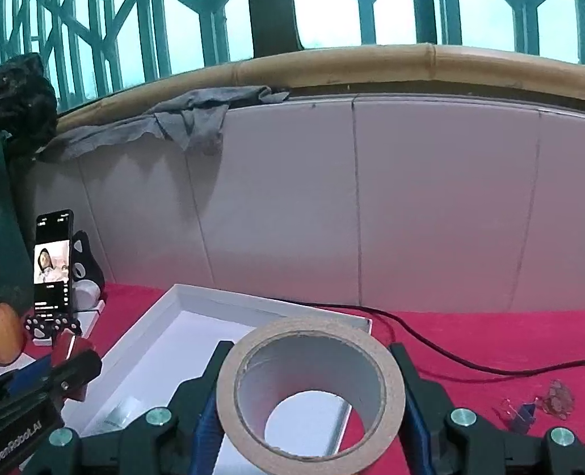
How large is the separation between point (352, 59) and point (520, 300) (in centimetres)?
34.6

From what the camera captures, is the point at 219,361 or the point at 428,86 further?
the point at 428,86

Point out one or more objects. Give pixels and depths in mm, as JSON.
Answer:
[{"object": "white tray", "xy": [201, 297], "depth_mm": 420}]

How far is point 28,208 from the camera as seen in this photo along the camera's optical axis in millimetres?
507

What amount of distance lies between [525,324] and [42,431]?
46.4 cm

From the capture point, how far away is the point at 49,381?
0.144 metres

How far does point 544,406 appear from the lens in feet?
0.782

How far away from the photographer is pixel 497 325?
358 millimetres

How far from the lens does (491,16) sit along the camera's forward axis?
423 millimetres

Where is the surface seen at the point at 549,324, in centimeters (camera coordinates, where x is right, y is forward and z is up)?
(31.5, 33.6, -10.3)

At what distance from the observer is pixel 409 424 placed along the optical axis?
0.246ft

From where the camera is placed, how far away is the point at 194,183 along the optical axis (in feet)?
1.335

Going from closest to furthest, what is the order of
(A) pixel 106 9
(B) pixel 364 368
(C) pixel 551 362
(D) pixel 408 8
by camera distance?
(B) pixel 364 368
(C) pixel 551 362
(D) pixel 408 8
(A) pixel 106 9

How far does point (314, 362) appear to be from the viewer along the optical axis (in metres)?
0.105

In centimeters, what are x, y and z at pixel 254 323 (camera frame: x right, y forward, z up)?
(-4.6, 40.5, -10.1)

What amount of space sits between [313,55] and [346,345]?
13.24 inches

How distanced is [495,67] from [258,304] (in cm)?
37.6

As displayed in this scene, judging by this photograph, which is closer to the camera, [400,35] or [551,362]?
[551,362]
